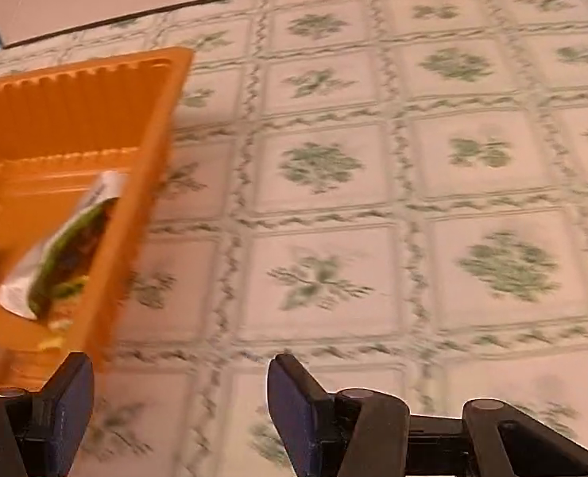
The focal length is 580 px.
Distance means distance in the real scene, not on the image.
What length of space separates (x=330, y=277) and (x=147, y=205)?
117mm

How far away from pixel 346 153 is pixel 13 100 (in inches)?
9.73

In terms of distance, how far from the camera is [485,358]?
266mm

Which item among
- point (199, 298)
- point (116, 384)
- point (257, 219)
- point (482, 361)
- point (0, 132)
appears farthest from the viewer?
point (0, 132)

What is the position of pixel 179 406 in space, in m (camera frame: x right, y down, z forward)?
(-0.053, 0.081, 0.275)

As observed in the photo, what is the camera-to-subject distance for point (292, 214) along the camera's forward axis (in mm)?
347

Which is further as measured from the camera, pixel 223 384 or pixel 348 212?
pixel 348 212

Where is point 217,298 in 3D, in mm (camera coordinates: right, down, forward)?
(-41, 32, 316)

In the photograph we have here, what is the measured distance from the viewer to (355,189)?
0.35m

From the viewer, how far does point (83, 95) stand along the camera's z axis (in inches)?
15.48

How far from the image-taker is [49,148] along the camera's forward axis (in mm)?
421

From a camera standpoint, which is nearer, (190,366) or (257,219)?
(190,366)

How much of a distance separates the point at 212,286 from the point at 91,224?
84mm

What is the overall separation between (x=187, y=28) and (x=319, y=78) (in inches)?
6.77

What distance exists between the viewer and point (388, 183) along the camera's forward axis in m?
0.35

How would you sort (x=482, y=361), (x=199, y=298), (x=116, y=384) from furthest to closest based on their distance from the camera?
(x=199, y=298), (x=116, y=384), (x=482, y=361)

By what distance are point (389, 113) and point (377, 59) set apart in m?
0.07

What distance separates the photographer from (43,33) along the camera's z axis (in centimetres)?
57.0

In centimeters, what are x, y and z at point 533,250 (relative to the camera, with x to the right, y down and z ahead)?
(12.8, 0.7, 29.8)

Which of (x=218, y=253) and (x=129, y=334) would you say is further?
(x=218, y=253)

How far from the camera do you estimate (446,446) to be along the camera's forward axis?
8.9 centimetres

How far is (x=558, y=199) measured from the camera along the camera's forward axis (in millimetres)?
317

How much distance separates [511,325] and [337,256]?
0.330 feet
